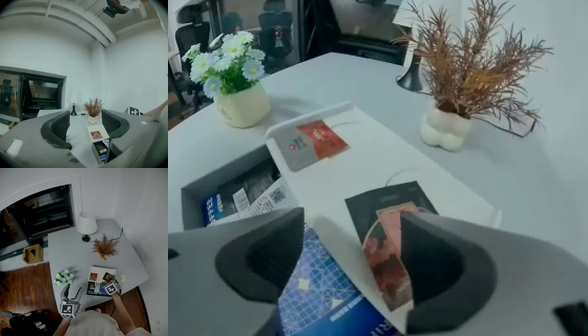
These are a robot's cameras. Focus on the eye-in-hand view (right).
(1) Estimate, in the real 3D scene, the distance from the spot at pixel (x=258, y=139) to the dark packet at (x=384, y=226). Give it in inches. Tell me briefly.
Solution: ~10.7 inches
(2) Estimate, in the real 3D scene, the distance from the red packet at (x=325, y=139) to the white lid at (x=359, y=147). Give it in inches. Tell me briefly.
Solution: ~1.6 inches
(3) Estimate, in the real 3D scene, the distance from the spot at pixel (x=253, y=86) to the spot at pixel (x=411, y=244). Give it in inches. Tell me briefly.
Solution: ~13.4 inches
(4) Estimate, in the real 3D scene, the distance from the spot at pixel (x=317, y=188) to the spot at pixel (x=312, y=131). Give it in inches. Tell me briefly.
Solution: ~3.0 inches
